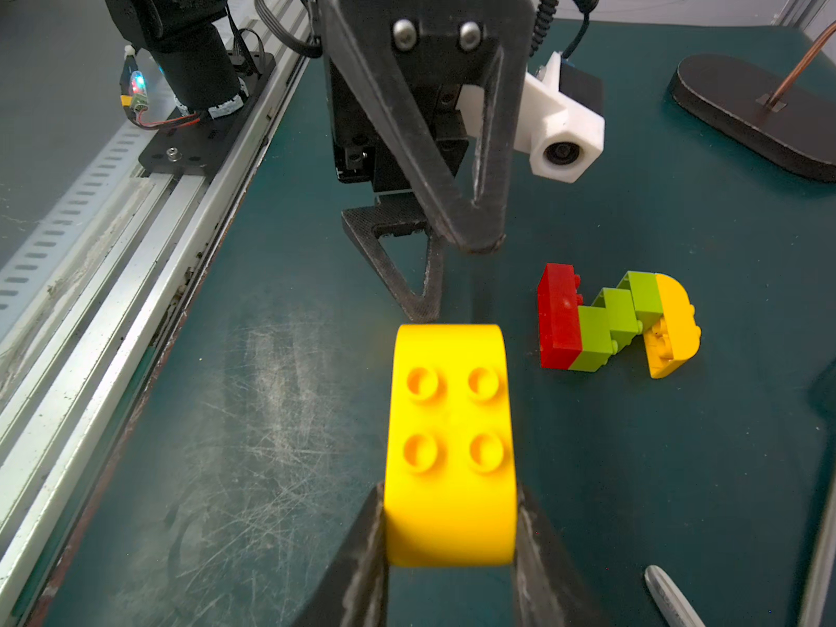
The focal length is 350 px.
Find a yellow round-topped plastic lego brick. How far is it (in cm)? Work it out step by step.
Position in the image: (449, 473)
Endpoints: (388, 445), (512, 445)
Apparent span = 512 - 388 = 124 px
True span: about 3.1 cm
Depth = focal length * true span / apparent span = 350 * 3.1 / 124 = 8.8 cm
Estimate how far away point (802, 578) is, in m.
0.201
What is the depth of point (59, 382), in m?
0.232
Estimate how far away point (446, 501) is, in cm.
8.3
